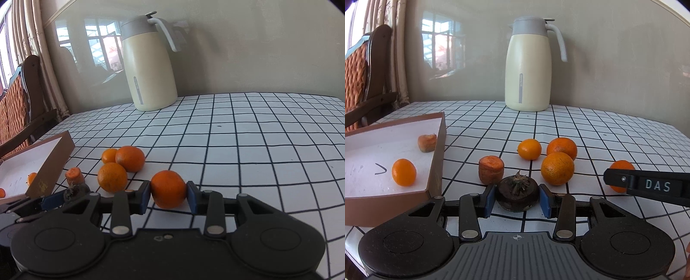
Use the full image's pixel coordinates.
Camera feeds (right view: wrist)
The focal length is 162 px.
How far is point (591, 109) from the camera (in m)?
0.524
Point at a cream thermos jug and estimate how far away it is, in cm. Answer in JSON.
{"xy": [528, 64], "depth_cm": 36.7}
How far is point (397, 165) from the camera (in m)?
0.153
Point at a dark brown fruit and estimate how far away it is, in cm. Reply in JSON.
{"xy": [517, 195], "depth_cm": 13.1}
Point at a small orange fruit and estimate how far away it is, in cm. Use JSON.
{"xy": [404, 172], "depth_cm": 15.4}
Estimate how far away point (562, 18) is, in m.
0.389
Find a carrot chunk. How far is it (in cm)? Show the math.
Position in the image: (491, 169)
Opposite edges: (478, 170), (503, 170)
Size in pixels = 503 − 478 = 25 px
Real size ≈ 2.9 cm
Distance from the camera = focal length × real size ÷ size in pixels = 162 × 2.9 ÷ 25 = 18.8 cm
